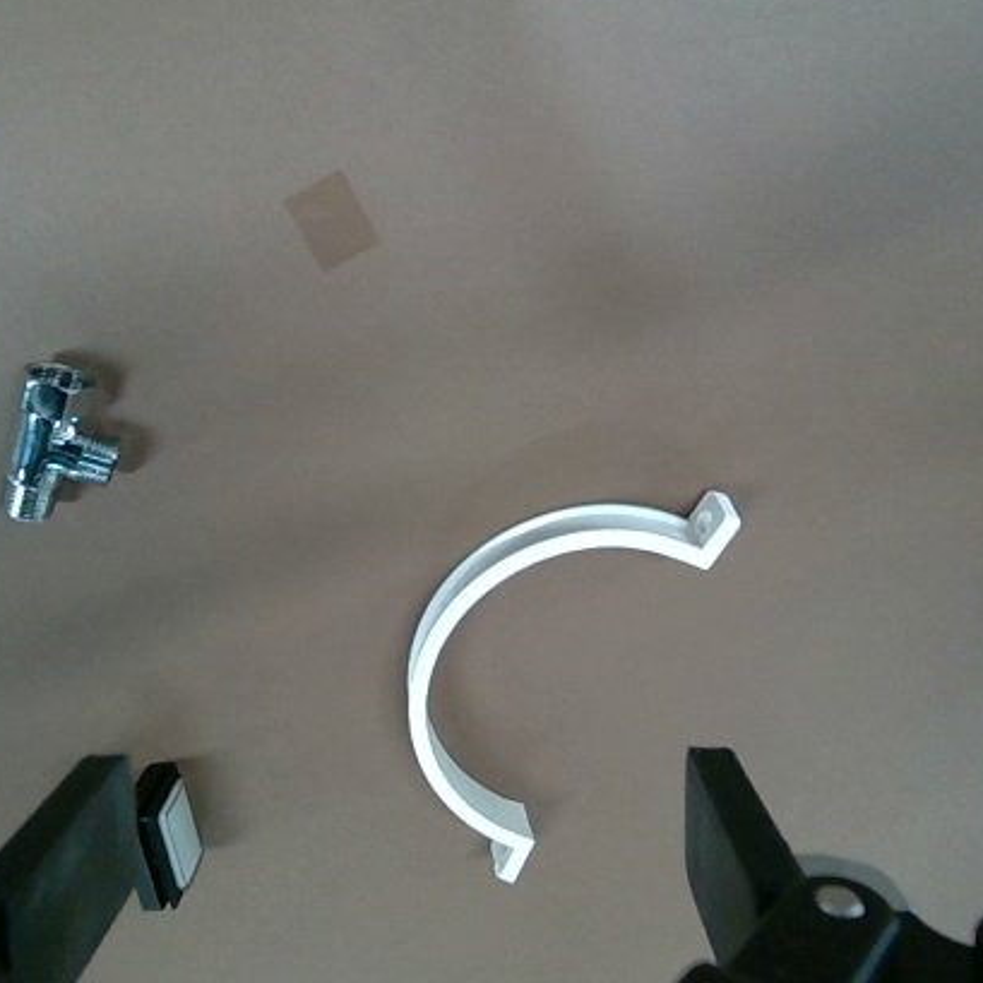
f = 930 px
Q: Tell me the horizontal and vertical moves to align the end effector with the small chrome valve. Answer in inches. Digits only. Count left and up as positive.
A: (+5.6, +1.4)
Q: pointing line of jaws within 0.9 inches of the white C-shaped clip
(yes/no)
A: no
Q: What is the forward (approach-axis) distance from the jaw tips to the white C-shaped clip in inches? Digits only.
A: 8.3
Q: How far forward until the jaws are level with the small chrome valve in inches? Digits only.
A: 7.1
